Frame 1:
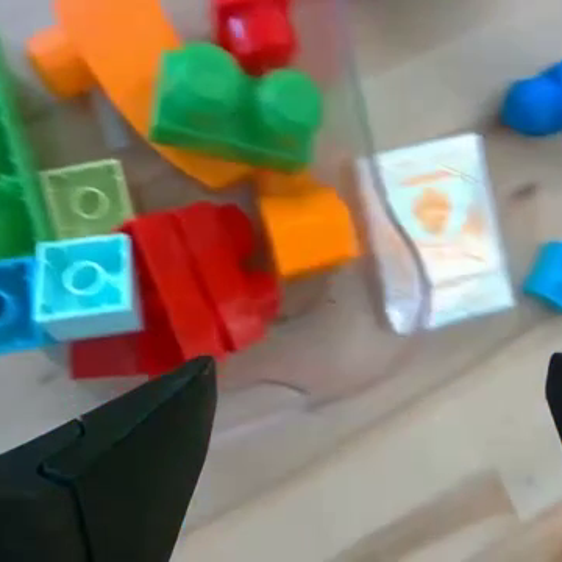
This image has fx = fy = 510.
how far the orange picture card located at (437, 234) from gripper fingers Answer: 6.2 inches
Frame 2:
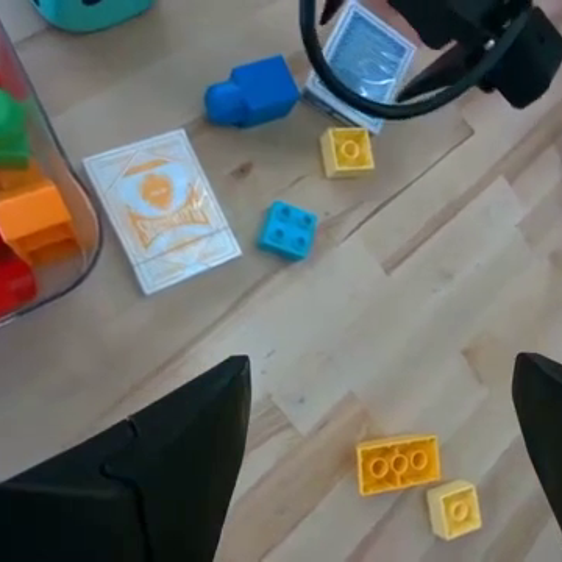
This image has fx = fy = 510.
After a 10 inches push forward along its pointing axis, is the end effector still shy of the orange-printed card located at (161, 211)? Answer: no
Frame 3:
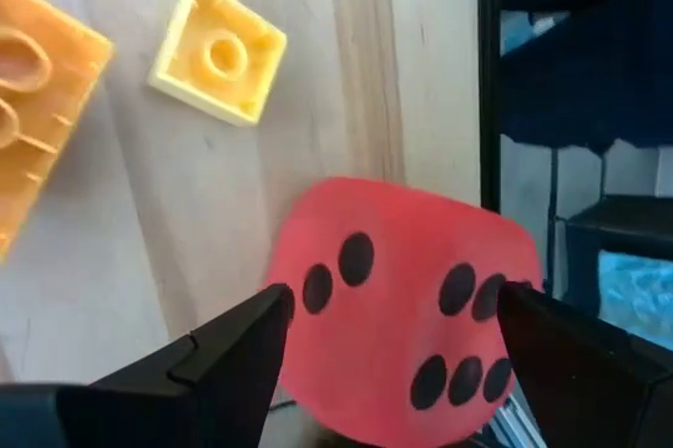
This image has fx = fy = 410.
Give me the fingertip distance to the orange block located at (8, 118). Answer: 4.2 inches
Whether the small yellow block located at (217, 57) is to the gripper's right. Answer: no
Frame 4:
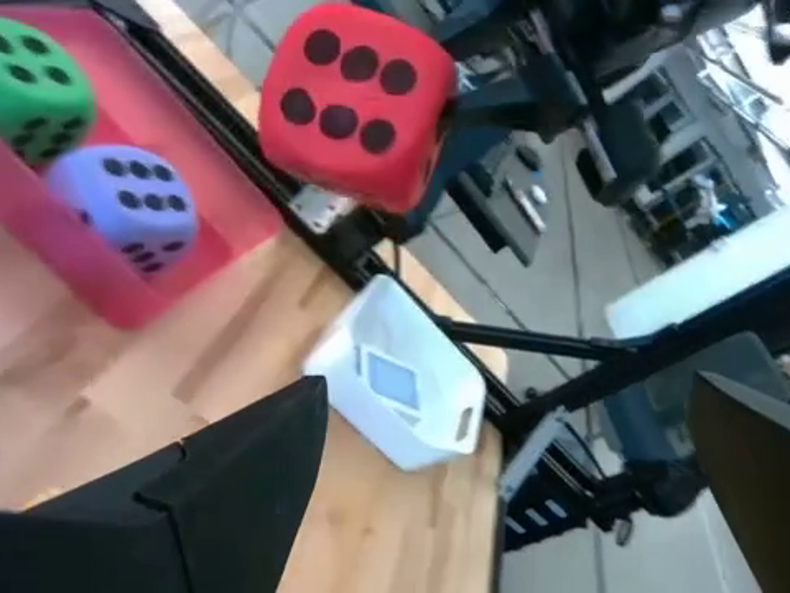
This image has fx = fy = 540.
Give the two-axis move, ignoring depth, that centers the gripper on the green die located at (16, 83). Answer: 12.6 inches left; 2.9 inches up
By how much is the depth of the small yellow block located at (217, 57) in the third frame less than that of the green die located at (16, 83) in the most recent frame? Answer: 9.3 inches
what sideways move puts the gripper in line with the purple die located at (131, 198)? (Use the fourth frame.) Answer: 10.1 inches left
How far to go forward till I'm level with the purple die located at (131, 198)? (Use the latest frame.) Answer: 11.6 inches
